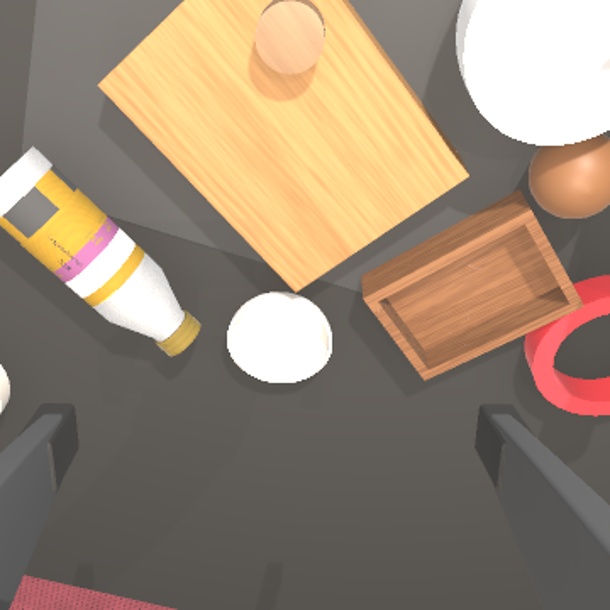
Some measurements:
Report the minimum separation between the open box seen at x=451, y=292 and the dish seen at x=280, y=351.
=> Approx. 0.03 meters
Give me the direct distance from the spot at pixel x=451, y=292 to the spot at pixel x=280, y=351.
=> Approx. 0.13 meters
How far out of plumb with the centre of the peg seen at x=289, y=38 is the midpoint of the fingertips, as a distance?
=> Approx. 0.05 meters
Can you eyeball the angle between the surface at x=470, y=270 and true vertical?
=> Approx. 90°
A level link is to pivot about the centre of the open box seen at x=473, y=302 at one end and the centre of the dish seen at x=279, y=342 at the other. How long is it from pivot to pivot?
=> Approx. 0.13 meters
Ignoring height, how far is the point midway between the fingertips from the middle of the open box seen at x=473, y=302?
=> Approx. 0.15 meters
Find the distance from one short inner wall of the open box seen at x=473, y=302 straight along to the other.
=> Approx. 0.10 meters
